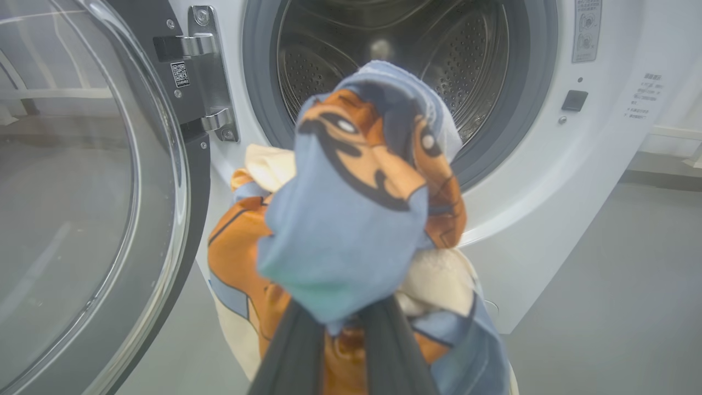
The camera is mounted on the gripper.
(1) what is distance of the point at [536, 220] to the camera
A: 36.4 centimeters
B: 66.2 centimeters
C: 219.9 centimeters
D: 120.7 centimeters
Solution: A
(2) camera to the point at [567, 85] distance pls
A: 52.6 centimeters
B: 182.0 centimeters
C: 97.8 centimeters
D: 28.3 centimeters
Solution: D
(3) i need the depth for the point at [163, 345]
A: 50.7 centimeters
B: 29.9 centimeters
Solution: A
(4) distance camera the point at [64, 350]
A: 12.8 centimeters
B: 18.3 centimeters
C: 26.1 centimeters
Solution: B
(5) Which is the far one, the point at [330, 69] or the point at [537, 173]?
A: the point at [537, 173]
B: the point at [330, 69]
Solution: B
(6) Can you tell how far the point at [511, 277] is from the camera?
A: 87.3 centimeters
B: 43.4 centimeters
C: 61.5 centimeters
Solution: B
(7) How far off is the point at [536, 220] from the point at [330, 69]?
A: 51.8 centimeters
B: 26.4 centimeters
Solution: A
